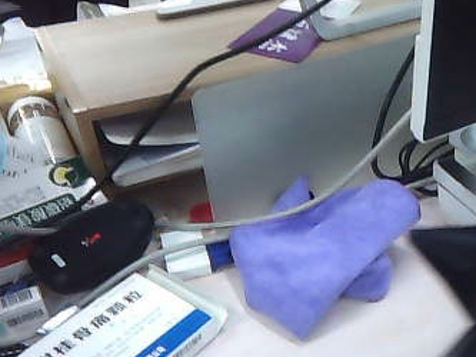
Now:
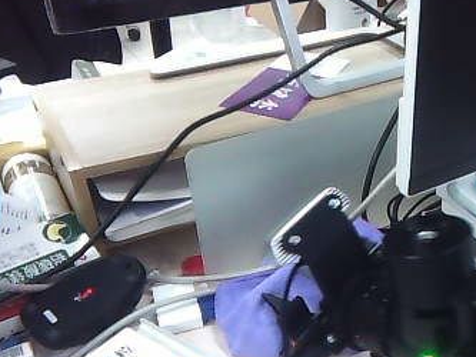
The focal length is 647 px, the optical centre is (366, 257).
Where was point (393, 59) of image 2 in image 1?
[407, 0]
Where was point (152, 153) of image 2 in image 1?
[158, 95]
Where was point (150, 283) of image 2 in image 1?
[159, 229]
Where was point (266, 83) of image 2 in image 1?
[275, 24]
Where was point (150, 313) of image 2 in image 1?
[159, 259]
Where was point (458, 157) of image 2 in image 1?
[474, 101]
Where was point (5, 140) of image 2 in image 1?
[9, 83]
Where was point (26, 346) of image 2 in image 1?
[35, 290]
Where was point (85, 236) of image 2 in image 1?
[91, 180]
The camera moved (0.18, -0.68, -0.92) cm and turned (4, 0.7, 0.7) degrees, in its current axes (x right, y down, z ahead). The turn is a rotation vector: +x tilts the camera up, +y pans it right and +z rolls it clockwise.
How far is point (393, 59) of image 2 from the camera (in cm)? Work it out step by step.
Match in image 1: (407, 0)
Lens distortion: small
Corrected for the turn = (407, 0) rotated by (-4, -0.7, -0.7) degrees = (395, 51)
Parallax in y = 51 - 59 = -8 px, too small to triangulate
Depth by eye ≈ 80.9 cm
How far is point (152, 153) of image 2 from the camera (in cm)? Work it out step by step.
Match in image 1: (158, 95)
Lens distortion: small
Corrected for the turn = (158, 95) rotated by (-4, -0.7, -0.7) degrees = (151, 144)
Parallax in y = 144 - 153 = -9 px, too small to triangulate
Depth by eye ≈ 62.2 cm
